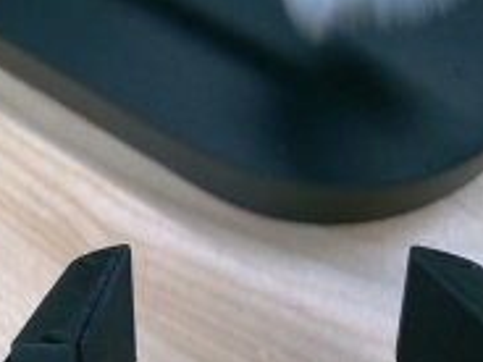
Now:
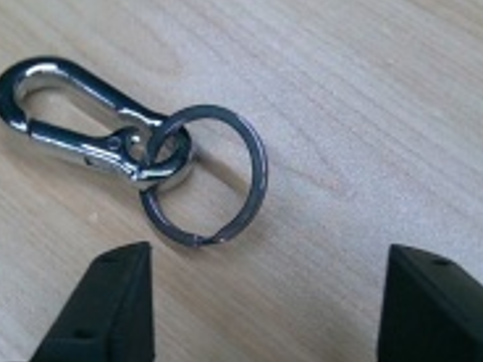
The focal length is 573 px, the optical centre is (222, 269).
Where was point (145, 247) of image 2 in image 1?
on the gripper
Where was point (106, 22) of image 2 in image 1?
out of view
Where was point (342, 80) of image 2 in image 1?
out of view
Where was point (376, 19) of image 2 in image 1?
out of view
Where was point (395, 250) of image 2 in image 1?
on the gripper
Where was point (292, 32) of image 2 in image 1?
out of view
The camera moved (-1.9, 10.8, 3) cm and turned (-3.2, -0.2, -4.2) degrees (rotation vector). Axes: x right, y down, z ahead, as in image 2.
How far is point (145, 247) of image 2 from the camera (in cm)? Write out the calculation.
Match in image 1: it moves with the camera, so can't triangulate
Estimated depth ≈ 10.6 cm
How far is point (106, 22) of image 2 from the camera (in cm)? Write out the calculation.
Match in image 1: out of view, so can't triangulate
Estimated depth ≈ 14.1 cm
